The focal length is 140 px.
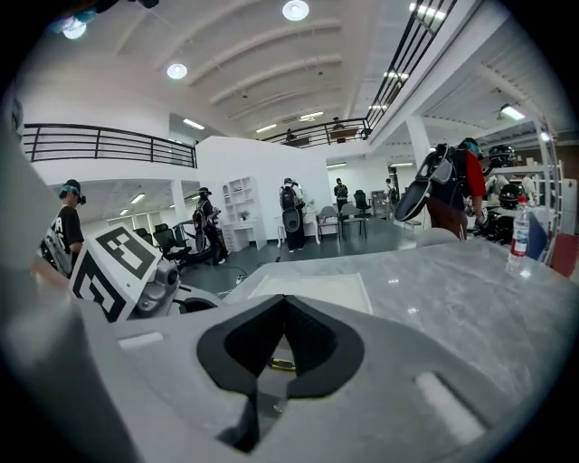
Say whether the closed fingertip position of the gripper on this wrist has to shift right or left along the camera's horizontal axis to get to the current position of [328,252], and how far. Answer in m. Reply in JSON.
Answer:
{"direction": "right", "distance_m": 0.792}

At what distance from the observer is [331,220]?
3031 millimetres

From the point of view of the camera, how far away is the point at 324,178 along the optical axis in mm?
3082

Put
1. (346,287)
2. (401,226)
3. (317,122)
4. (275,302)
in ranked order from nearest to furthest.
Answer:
(275,302)
(346,287)
(401,226)
(317,122)

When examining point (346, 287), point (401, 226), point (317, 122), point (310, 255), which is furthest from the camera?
point (317, 122)

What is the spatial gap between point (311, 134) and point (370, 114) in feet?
6.662

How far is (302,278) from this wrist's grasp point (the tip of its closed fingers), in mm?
245

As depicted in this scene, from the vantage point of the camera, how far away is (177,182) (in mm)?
3165

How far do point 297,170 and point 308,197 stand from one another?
0.722m

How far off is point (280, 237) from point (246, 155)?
2.356m

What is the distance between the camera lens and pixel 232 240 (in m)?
3.529

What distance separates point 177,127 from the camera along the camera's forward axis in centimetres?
314.9

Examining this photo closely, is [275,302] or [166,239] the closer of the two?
[275,302]

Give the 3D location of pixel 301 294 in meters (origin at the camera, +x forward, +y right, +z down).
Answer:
(0.279, 0.033, 0.143)

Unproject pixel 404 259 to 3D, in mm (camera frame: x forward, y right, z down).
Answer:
(427, 457, 122)

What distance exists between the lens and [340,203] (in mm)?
3893

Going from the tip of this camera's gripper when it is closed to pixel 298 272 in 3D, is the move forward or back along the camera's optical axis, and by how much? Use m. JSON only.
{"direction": "forward", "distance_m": 0.422}

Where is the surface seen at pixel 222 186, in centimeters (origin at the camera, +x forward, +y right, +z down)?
(361.2, -184.4, -119.7)

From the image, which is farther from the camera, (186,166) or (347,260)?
(186,166)

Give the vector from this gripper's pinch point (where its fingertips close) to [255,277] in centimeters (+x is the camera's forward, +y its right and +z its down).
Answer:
(44.1, -12.3, 15.1)

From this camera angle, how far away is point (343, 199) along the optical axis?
12.851ft

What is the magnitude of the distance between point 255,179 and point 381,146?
382.2 centimetres

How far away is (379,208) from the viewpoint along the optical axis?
430.4 cm

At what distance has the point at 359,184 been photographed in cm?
437.9

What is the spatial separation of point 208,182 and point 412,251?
4.557 m

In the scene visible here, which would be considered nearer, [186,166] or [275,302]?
[275,302]

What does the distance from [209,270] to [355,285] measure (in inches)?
115.90
